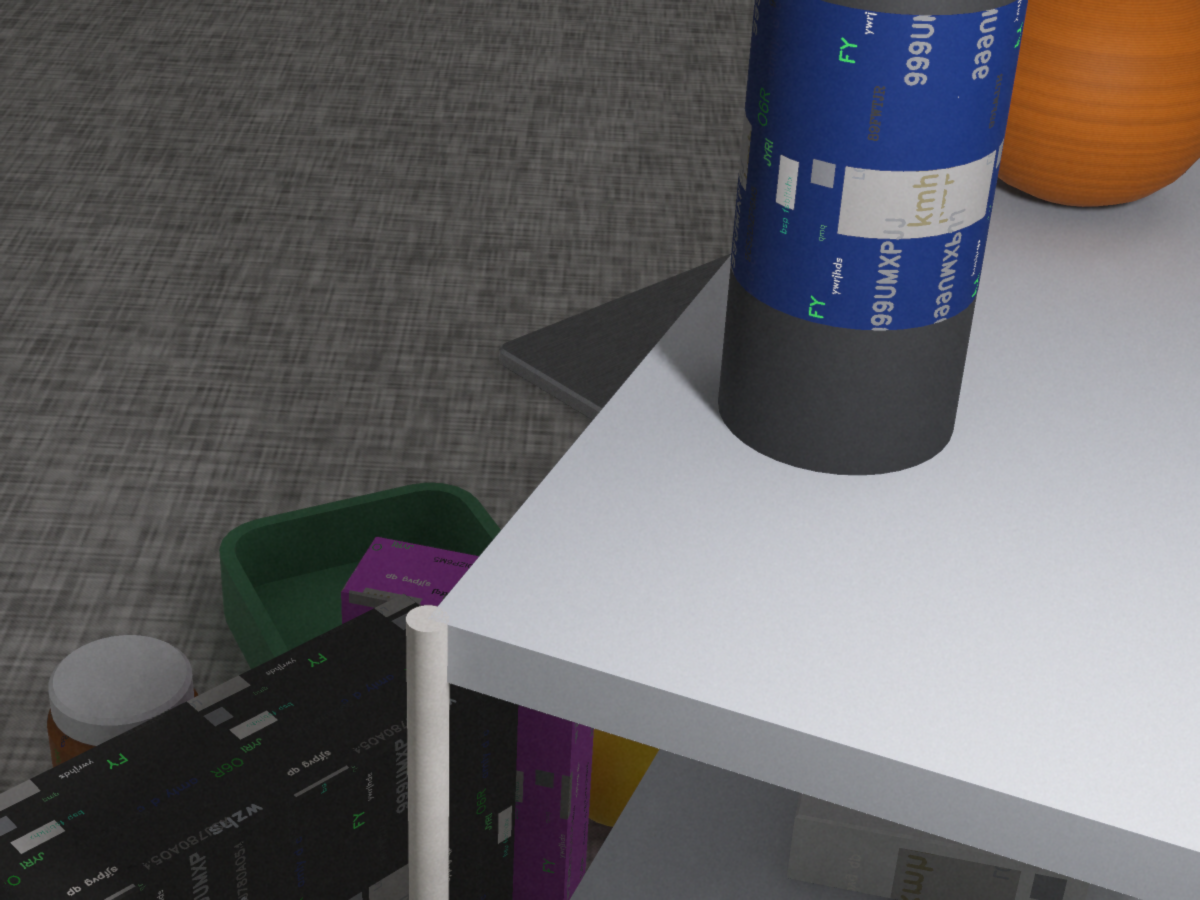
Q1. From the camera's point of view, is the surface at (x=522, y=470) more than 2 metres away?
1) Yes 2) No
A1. 2

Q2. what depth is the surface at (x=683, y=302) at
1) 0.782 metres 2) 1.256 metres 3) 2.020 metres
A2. 2

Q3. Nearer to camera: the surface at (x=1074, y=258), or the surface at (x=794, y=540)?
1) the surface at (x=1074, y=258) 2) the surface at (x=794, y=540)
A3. 2

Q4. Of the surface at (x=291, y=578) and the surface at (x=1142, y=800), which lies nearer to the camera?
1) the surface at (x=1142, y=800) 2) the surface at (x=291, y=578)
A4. 1

